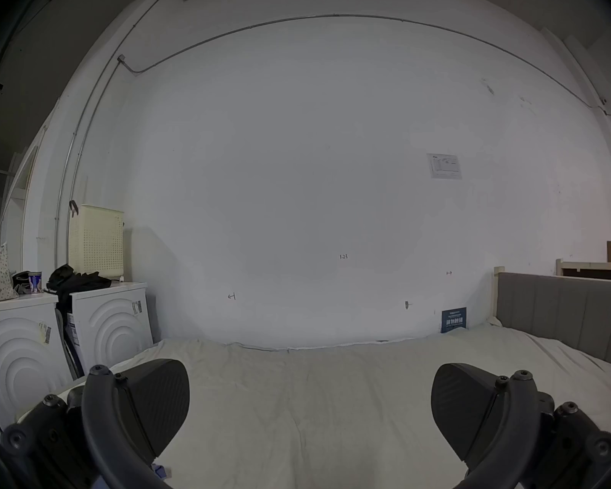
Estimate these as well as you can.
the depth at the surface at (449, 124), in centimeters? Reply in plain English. The surface at (449, 124) lies at roughly 110.5 cm from the camera.
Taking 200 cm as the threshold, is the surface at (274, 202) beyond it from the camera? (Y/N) N
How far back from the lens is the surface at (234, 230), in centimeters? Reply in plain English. The estimated depth of the surface at (234, 230) from the camera is 121.7 cm.
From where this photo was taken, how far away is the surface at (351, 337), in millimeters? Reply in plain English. Along the camera's viewing axis, the surface at (351, 337) is 1092 mm out.
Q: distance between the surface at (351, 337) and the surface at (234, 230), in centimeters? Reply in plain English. The estimated distance from the surface at (234, 230) to the surface at (351, 337) is 88.9 cm.
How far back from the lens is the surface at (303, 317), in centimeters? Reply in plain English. From the lens, the surface at (303, 317) is about 113.2 cm away.
